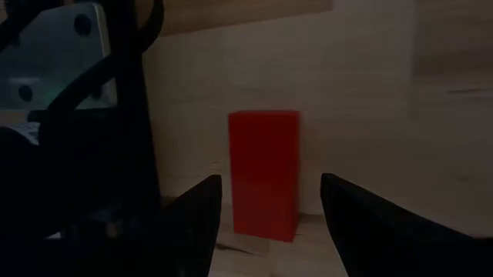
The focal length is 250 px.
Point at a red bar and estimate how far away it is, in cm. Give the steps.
Position in the image: (264, 173)
Edge pixels: (262, 237), (264, 110)
Span in pixels = sqrt((264 - 262)^2 + (237 - 110)^2) = 127 px
Actual span ≈ 6.2 cm
Distance = focal length * actual span / span in pixels = 250 * 6.2 / 127 = 12.2 cm
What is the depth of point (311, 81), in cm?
11.4
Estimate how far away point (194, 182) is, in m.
0.15
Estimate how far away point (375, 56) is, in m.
0.10
